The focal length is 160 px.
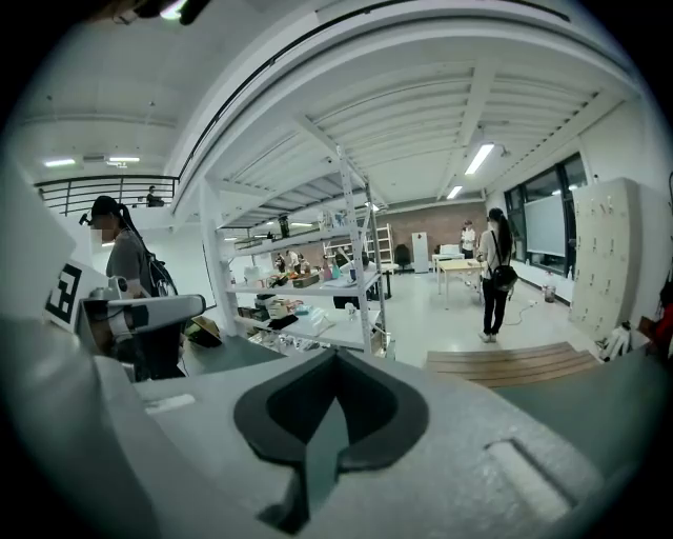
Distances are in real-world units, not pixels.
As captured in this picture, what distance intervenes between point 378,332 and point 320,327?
1.994 ft

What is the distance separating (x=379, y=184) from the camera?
374.8 centimetres

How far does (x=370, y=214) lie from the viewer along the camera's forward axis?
140.8cm

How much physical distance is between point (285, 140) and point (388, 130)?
4.664 feet

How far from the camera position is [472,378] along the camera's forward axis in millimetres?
933

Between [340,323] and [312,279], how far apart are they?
0.498m

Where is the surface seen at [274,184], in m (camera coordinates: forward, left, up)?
(2.972, 1.343, 1.808)

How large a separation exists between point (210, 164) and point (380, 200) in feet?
14.279

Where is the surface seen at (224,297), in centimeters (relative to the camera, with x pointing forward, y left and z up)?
(190.4, 157.4, -36.0)

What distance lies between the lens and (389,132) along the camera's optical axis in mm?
1786

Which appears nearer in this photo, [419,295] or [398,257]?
[419,295]

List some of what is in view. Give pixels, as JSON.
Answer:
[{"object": "standing person", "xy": [494, 275]}]

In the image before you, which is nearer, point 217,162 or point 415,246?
point 217,162

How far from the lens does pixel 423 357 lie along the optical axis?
1.563m

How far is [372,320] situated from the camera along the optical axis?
58.04 inches

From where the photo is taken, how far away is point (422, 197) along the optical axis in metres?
4.822

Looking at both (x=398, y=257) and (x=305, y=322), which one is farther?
(x=398, y=257)

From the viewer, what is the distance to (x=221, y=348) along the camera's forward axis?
5.529 ft
